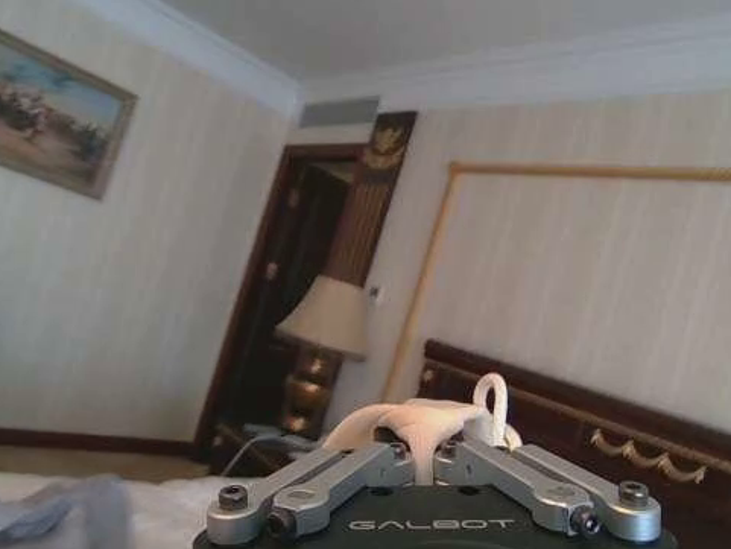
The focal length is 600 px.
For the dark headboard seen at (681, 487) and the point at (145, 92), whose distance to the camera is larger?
the point at (145, 92)
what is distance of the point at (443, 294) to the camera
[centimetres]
approx. 261.0 cm
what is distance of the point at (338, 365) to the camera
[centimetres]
approx. 294.6 cm
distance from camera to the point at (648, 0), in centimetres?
approx. 203.4 cm
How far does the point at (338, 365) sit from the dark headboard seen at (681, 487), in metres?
approx. 1.650 m
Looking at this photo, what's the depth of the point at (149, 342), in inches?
approx. 139.7 in
